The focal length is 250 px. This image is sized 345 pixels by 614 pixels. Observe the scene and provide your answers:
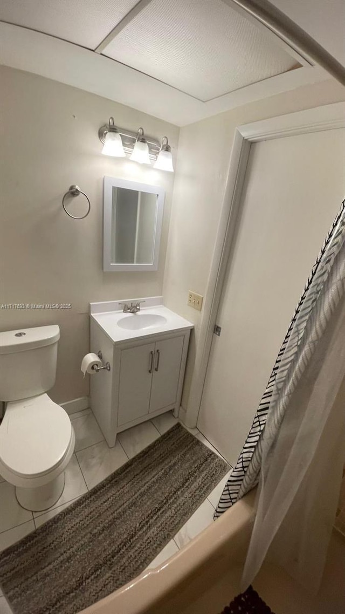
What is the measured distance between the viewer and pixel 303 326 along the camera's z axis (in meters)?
0.82

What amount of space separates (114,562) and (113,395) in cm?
79

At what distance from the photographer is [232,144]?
1.42m

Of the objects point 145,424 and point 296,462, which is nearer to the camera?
point 296,462

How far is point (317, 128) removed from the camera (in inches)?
42.4

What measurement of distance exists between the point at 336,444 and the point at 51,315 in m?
1.69

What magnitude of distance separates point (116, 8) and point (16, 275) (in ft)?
4.22

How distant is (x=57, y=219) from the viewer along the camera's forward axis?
5.05 ft

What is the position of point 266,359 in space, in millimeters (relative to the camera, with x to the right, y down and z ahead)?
(537, 298, 1429)

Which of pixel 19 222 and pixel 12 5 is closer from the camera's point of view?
pixel 12 5

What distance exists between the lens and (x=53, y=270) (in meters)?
1.61

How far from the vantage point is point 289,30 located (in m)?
0.48

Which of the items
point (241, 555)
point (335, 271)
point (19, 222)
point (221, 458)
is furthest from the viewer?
point (221, 458)

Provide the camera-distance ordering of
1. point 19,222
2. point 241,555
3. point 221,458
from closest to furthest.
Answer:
1. point 241,555
2. point 19,222
3. point 221,458

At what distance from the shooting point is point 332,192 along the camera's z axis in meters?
1.08

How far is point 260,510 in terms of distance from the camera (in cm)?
93

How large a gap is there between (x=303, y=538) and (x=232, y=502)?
33cm

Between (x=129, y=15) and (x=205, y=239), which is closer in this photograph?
(x=129, y=15)

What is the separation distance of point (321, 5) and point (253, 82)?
76 cm

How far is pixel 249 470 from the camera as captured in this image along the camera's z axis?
3.23ft

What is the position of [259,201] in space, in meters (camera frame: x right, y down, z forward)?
(0.48, -0.58, 1.37)

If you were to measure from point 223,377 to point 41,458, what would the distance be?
1142mm

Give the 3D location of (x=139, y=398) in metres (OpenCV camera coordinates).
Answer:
(-0.24, 0.65, 1.77)
